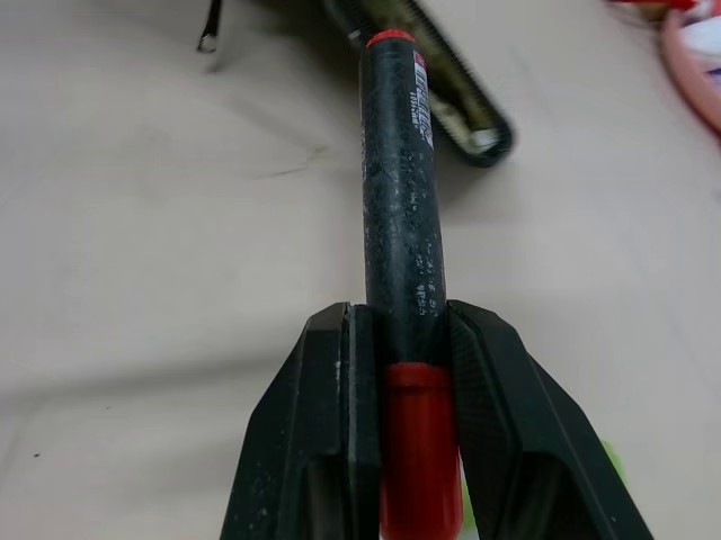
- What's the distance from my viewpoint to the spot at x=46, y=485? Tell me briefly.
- 13 cm.
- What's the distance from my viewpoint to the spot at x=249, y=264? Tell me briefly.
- 18 cm.
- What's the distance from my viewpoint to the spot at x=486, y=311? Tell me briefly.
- 9 cm.
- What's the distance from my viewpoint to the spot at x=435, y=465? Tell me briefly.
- 8 cm.
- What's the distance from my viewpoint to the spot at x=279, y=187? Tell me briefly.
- 20 cm.
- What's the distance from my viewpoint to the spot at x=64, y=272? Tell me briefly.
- 15 cm.
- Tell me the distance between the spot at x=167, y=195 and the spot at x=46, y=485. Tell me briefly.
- Close to 11 cm.
